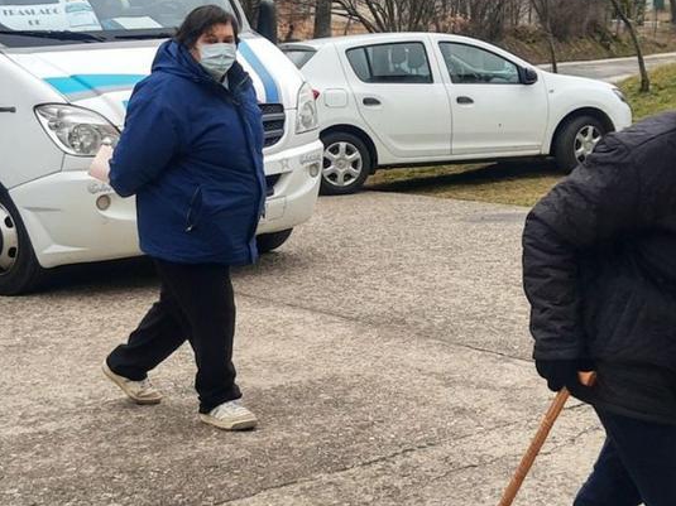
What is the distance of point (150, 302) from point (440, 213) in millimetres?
4375

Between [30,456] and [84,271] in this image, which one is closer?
[30,456]

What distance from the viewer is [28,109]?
26.3 ft

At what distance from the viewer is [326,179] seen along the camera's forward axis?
44.4ft

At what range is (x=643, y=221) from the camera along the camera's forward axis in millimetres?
3246

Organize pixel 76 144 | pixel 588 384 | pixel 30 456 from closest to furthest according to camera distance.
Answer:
pixel 588 384, pixel 30 456, pixel 76 144

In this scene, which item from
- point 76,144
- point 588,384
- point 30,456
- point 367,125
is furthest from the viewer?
point 367,125

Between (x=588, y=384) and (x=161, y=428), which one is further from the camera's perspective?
(x=161, y=428)

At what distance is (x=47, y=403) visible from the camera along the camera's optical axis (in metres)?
6.12

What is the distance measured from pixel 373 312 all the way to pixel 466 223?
362cm

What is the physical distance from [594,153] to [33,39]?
18.8 ft

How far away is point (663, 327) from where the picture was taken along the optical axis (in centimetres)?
329

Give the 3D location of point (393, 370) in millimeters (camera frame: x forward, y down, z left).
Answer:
(6542, 564, -266)

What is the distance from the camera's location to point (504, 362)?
6.65 metres

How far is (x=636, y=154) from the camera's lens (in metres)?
3.26

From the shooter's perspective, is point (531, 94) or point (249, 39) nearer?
point (249, 39)

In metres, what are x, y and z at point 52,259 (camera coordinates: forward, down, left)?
(8.19, 0.04, 1.73)

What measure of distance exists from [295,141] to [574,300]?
18.6ft

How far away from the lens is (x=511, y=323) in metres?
7.51

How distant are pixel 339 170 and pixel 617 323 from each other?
10294 millimetres

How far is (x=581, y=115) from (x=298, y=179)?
6.28 m

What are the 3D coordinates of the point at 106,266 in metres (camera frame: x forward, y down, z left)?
(9.58, 0.10, 1.64)

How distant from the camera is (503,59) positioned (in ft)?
46.1
